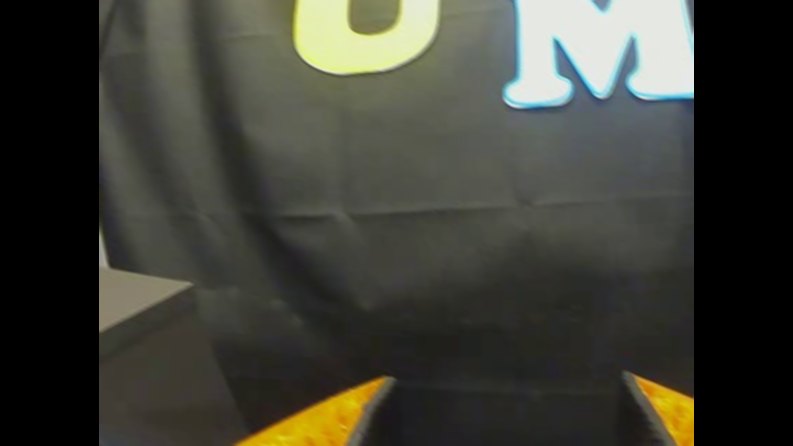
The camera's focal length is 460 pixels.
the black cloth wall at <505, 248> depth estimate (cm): 71
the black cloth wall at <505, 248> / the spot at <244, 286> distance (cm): 52
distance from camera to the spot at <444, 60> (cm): 73
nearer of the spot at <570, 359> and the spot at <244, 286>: spot at <570, 359>
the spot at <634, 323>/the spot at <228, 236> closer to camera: spot at <634, 323>
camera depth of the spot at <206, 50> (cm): 81
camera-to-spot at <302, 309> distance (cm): 85
